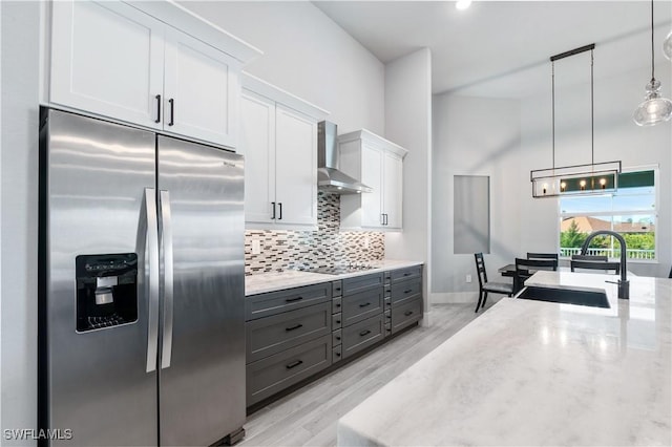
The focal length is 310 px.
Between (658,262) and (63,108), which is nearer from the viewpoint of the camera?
(63,108)

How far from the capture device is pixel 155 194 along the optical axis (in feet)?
4.98

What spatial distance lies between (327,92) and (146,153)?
106 inches

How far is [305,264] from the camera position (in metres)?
3.31

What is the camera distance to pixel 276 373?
2.28 metres

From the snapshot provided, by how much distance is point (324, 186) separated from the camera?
3098 millimetres

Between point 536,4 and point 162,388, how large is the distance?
4963 mm

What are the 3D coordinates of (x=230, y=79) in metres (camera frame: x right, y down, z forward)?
(-0.67, -0.92, 1.95)

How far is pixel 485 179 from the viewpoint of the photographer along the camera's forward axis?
233 inches

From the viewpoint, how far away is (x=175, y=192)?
160 centimetres

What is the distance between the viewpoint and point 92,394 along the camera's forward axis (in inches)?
51.9

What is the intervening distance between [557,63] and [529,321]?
5.17 metres

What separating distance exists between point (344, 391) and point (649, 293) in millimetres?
2148

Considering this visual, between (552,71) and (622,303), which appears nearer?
(622,303)

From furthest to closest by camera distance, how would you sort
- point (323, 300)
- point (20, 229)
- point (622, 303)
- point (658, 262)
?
point (658, 262)
point (323, 300)
point (622, 303)
point (20, 229)

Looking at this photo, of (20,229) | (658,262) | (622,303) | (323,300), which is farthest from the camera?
(658,262)

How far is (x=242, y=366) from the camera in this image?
1.91 m

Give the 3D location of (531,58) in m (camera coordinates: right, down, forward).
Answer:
(2.91, -2.46, 4.55)

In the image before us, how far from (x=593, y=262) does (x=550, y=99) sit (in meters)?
3.60

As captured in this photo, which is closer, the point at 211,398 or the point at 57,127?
the point at 57,127

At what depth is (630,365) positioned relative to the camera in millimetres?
802

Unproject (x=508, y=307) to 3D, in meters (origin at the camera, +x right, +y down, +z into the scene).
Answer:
(0.80, 0.39, 1.42)

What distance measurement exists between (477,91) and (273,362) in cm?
574
